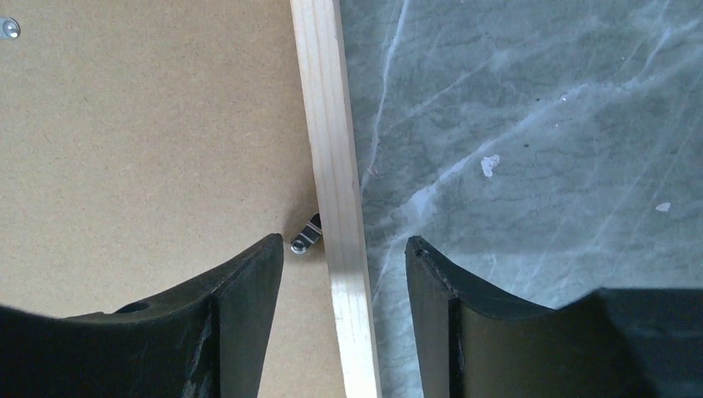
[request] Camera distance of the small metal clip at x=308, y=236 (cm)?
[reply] About 16.5 cm.
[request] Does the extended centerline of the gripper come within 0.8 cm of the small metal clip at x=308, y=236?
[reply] No.
